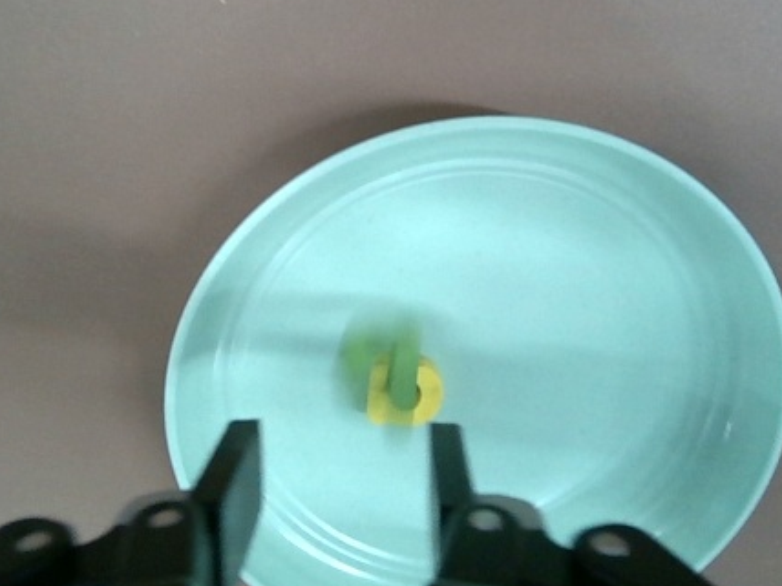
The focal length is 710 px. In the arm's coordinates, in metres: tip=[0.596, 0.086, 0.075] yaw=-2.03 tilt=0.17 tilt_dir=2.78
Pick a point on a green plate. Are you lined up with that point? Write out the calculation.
Green plate: pixel (627, 296)
Going straight down, the gripper lands at: (354, 325)
Error right in the image ≈ 0.090 m
Error up in the image ≈ 0.010 m
Image right, in the arm's axes = (cos(yaw), sin(yaw)) = (cos(-2.03), sin(-2.03)) = (-0.443, -0.896)
Image up, in the arm's axes = (-sin(yaw), cos(yaw)) = (0.896, -0.443)
Move = error right * image right + error up * image up = 0.090 * (-0.443, -0.896) + 0.010 * (0.896, -0.443) = (-0.031, -0.085) m
Goal = tip + move = (0.596, 0.086) + (-0.031, -0.085) = (0.565, 0.001) m
Distance to move = sqrt((-0.031)^2 + (-0.085)^2) = 0.090 m
Lined up (within 0.02 m)? 0.090 >= 0.02, so no
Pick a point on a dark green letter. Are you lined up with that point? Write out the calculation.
Dark green letter: pixel (368, 362)
Going straight down, the gripper lands at: (354, 325)
Error right in the image ≈ 0.004 m
Error up in the image ≈ -0.013 m
Image right, in the arm's axes = (cos(yaw), sin(yaw)) = (cos(-2.03), sin(-2.03)) = (-0.443, -0.896)
Image up, in the arm's axes = (-sin(yaw), cos(yaw)) = (0.896, -0.443)
Move = error right * image right + error up * image up = 0.004 * (-0.443, -0.896) + (-0.013) * (0.896, -0.443) = (-0.013, 0.002) m
Goal = tip + move = (0.596, 0.086) + (-0.013, 0.002) = (0.583, 0.088) m
Distance to move = sqrt((-0.013)^2 + 0.002^2) = 0.013 m
Lined up (within 0.02 m)? 0.013 < 0.02, so yes
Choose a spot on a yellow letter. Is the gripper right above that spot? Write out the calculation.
Yellow letter: pixel (430, 389)
Going straight down, the gripper lands at: (354, 325)
Error right in the image ≈ 0.025 m
Error up in the image ≈ -0.020 m
Image right, in the arm's axes = (cos(yaw), sin(yaw)) = (cos(-2.03), sin(-2.03)) = (-0.443, -0.896)
Image up, in the arm's axes = (-sin(yaw), cos(yaw)) = (0.896, -0.443)
Move = error right * image right + error up * image up = 0.025 * (-0.443, -0.896) + (-0.020) * (0.896, -0.443) = (-0.029, -0.014) m
Goal = tip + move = (0.596, 0.086) + (-0.029, -0.014) = (0.567, 0.072) m
Distance to move = sqrt((-0.029)^2 + (-0.014)^2) = 0.032 m
Lined up (within 0.02 m)? 0.032 >= 0.02, so no
